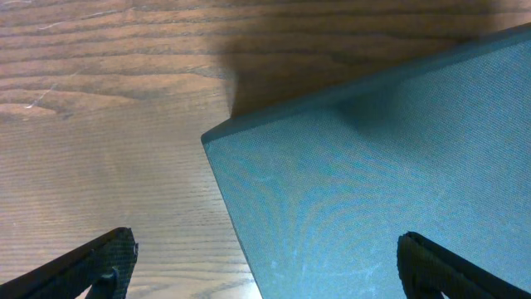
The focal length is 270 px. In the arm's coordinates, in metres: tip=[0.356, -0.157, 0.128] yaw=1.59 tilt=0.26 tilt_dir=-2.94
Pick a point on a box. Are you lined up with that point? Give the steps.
Box: pixel (374, 166)
Going straight down, the gripper lands at: (270, 189)
Gap right in the picture ~ 0.055 m
Gap up in the picture ~ 0.015 m
Picture right, in the arm's axes = (cos(yaw), sin(yaw)) = (cos(1.59), sin(1.59)) = (-0.019, 1.000)
Picture up, in the arm's axes = (-sin(yaw), cos(yaw)) = (-1.000, -0.019)
Move = gap right * picture right + gap up * picture up = 0.055 * (-0.019, 1.000) + 0.015 * (-1.000, -0.019) = (-0.016, 0.055) m
Target = tip + move = (0.356, -0.157) + (-0.016, 0.055) = (0.340, -0.102) m
Distance to move = sqrt((-0.016)**2 + 0.055**2) = 0.057 m
Lined up (within 0.02 m)? 0.057 >= 0.02, so no
